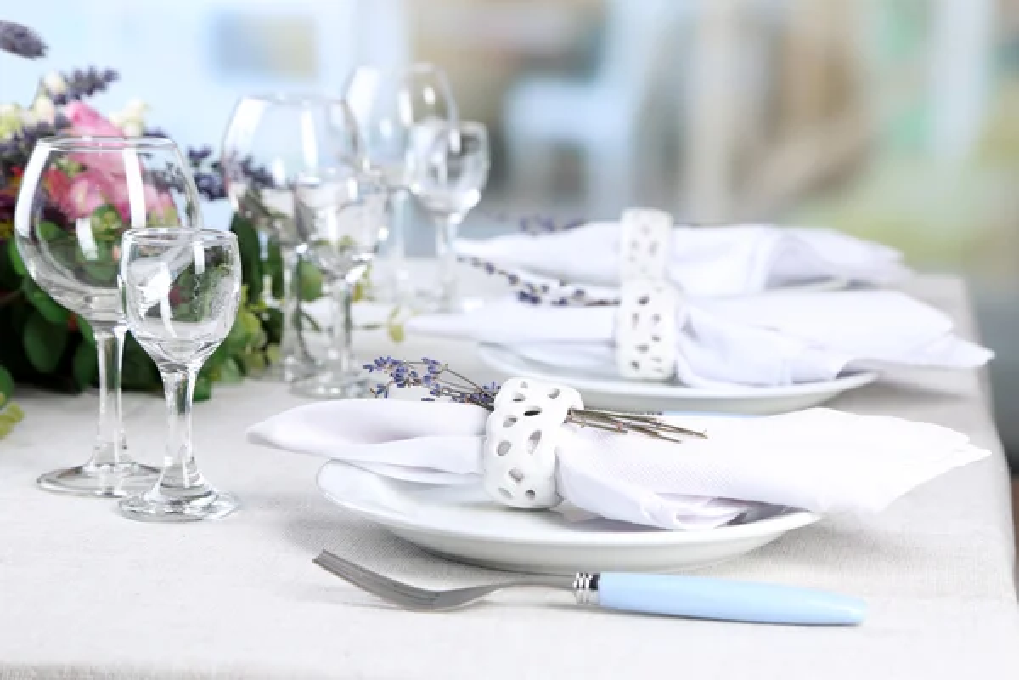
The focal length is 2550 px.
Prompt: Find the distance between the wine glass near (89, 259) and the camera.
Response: I'd say 114.4 cm.

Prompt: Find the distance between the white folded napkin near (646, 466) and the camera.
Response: I'd say 102.9 cm.

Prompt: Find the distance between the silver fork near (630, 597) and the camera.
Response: I'd say 95.8 cm.

